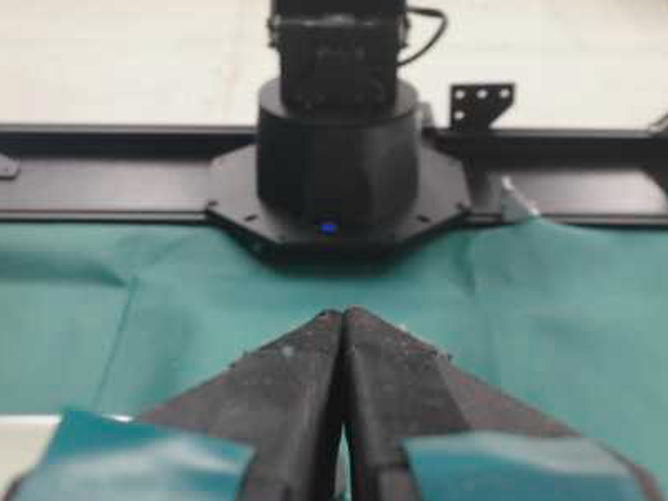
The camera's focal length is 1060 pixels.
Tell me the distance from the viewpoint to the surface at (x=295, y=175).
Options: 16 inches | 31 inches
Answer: 31 inches
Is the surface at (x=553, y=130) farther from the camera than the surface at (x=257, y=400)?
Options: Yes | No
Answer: Yes
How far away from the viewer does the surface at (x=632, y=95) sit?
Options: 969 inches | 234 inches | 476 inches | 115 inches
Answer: 115 inches
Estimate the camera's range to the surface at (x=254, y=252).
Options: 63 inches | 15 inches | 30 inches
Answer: 30 inches
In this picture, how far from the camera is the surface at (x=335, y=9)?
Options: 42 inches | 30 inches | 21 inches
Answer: 30 inches
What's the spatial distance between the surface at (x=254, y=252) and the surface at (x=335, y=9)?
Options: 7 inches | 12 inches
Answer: 7 inches
